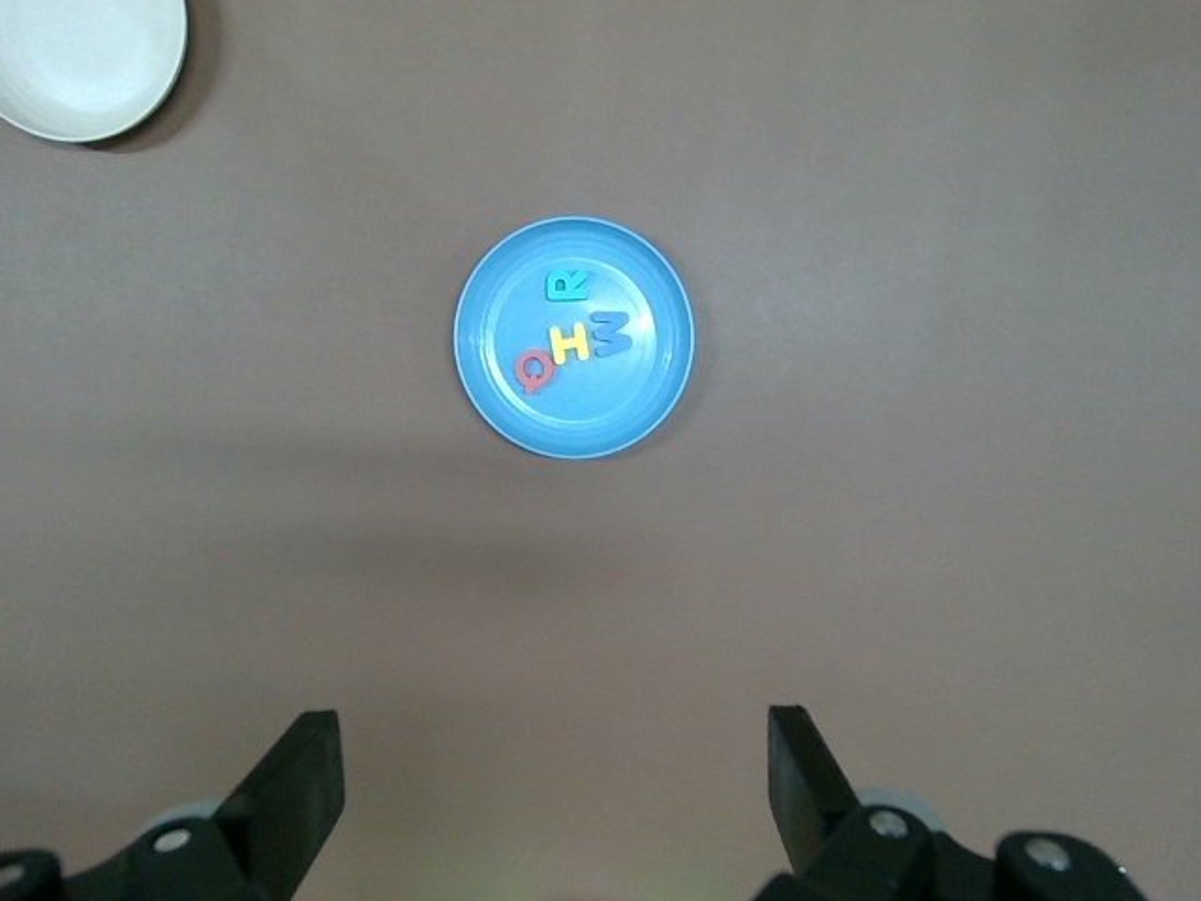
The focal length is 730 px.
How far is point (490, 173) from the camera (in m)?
0.609
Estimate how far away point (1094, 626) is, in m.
0.638
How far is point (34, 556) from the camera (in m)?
0.669
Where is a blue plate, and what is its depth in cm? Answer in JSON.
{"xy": [573, 323], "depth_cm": 61.4}
